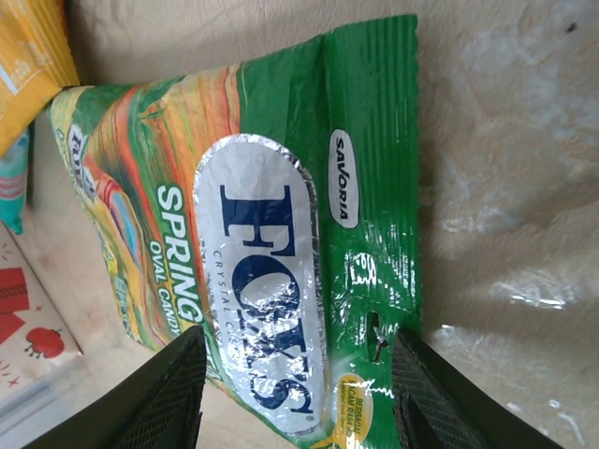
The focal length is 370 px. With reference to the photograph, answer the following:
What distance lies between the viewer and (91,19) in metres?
0.143

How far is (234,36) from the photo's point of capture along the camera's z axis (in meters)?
0.103

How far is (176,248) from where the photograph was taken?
109mm

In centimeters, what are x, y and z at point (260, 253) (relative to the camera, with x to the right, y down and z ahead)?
(-0.9, 0.8, 9.5)

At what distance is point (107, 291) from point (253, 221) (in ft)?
0.717

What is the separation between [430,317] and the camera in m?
0.098

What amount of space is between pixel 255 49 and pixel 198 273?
2.56 inches

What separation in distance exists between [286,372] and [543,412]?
66mm

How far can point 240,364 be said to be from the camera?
0.379 ft

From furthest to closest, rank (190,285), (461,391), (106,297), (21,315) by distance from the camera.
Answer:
(21,315) → (106,297) → (190,285) → (461,391)

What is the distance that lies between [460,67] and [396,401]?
79 mm

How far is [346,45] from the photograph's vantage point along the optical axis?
72mm

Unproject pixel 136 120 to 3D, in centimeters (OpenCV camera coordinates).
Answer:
(-4.7, -3.0, 10.8)

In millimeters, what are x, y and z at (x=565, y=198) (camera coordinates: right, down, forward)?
(50, -4, 69)

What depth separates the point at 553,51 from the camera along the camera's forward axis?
62 millimetres

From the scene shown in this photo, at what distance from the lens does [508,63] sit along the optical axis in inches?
2.60

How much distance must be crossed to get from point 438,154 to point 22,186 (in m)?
0.283

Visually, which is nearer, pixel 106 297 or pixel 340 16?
pixel 340 16

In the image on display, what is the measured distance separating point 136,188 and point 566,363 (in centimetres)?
12.1

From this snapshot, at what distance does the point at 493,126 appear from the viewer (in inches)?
2.81

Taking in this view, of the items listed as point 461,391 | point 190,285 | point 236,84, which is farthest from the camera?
point 190,285

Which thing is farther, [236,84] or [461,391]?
[236,84]

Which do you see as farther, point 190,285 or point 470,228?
point 190,285
